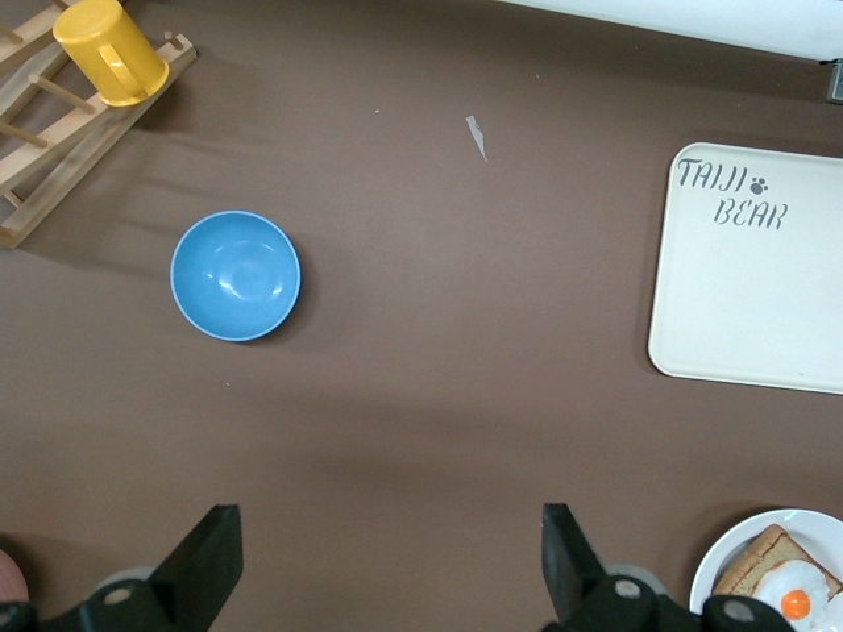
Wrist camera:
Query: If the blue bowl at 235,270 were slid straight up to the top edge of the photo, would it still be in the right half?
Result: no
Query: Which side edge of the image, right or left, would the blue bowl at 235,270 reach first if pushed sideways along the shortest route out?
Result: left
